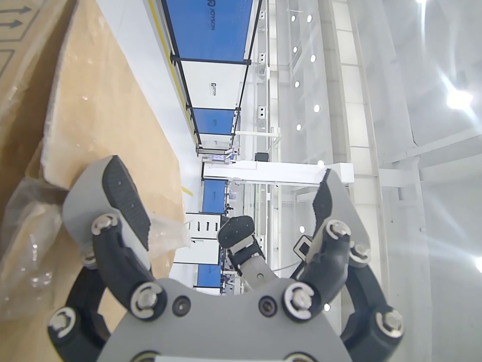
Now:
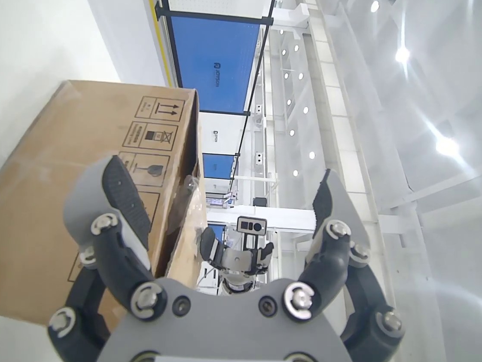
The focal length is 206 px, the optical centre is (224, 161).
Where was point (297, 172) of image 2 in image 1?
[300, 126]
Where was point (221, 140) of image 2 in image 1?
[219, 93]
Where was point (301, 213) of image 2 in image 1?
[302, 167]
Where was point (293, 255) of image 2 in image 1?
[293, 206]
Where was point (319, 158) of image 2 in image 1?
[324, 112]
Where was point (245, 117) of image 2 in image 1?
[245, 66]
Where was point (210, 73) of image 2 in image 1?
[203, 13]
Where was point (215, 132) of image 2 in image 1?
[212, 85]
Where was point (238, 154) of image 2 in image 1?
[238, 108]
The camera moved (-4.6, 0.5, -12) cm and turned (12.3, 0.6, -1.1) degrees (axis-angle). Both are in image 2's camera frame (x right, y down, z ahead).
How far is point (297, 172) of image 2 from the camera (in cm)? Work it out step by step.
In image 1: (300, 126)
Lens distortion: small
Without the rotation = (300, 126) rotated by (-12.3, -0.6, 1.1) degrees = (297, 172)
Parallax in x = 297 − 297 = 0 px, too small to triangulate
Depth ≈ 700.8 cm
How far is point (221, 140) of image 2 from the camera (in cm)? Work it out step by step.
In image 1: (219, 93)
Lens distortion: small
Without the rotation = (219, 93) rotated by (-12.3, -0.6, 1.1) degrees = (218, 139)
Parallax in x = 218 − 221 = -3 px, too small to triangulate
Depth ≈ 386.3 cm
